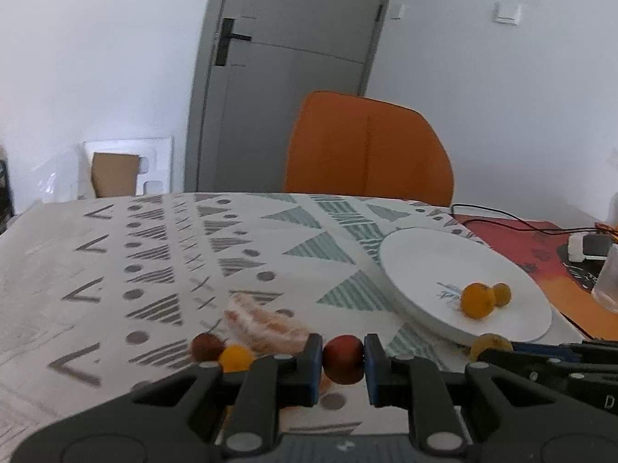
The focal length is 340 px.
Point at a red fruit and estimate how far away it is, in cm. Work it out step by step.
Position in the image: (342, 353)
Edge pixels: (343, 335), (343, 384)
Span in the image = 384 - 335 = 49 px
Real span ≈ 2.0 cm
Distance from the camera = focal length × real span / span in the image = 340 × 2.0 / 49 = 13.9 cm
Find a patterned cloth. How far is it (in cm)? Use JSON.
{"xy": [97, 295], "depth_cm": 24.0}
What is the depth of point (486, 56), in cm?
98.1
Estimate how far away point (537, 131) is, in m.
0.871
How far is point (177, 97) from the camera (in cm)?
129.4
